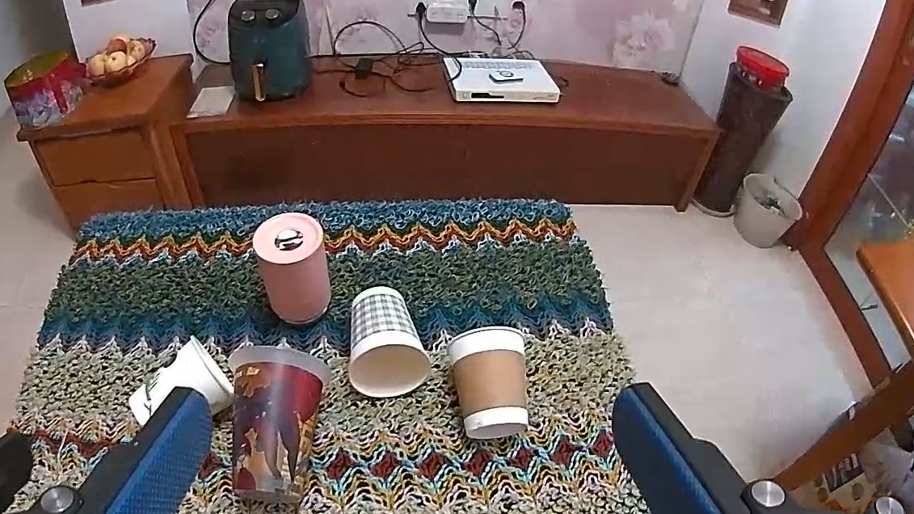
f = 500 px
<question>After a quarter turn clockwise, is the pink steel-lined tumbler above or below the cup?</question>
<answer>above</answer>
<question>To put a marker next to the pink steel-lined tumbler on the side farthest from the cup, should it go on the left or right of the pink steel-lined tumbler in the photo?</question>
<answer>left</answer>
